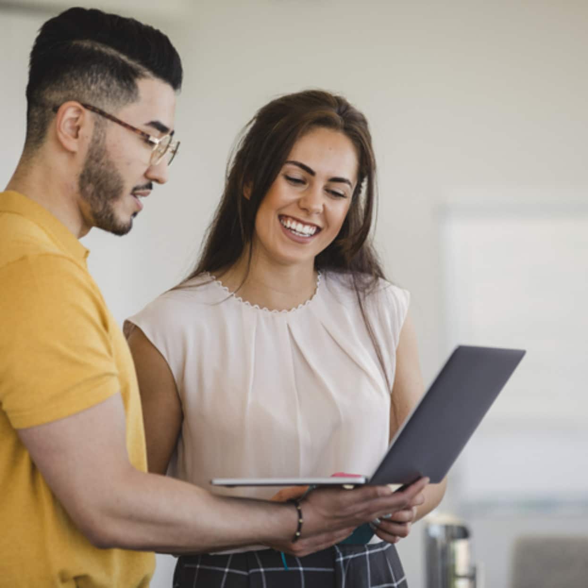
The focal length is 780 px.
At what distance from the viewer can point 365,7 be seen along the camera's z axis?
382 cm

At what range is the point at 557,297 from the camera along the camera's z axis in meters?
3.81

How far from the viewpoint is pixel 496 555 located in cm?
371

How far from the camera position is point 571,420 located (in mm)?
3744

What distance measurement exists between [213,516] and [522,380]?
9.61 ft

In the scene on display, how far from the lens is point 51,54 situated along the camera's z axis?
123cm

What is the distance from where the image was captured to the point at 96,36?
4.09 feet

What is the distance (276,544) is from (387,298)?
2.31 feet

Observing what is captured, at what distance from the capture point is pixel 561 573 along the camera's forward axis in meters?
3.19

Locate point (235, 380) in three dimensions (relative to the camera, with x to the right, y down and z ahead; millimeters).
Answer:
(-121, 179, 1612)

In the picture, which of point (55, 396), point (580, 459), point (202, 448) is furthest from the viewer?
point (580, 459)

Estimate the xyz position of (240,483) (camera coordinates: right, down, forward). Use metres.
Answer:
(-0.08, 0.27, 1.10)

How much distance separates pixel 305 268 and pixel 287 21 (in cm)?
234

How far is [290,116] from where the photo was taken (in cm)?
170

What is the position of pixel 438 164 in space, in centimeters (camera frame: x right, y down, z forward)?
(70, -63, 381)

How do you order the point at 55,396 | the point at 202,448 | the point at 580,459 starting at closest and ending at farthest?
the point at 55,396 < the point at 202,448 < the point at 580,459

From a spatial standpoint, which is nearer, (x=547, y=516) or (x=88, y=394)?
(x=88, y=394)

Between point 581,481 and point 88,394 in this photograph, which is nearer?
point 88,394

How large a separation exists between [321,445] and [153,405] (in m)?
0.35

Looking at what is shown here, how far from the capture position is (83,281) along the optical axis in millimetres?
1046

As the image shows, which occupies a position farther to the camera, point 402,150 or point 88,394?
point 402,150

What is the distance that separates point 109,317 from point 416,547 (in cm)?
290

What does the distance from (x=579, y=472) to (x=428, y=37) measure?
7.31ft
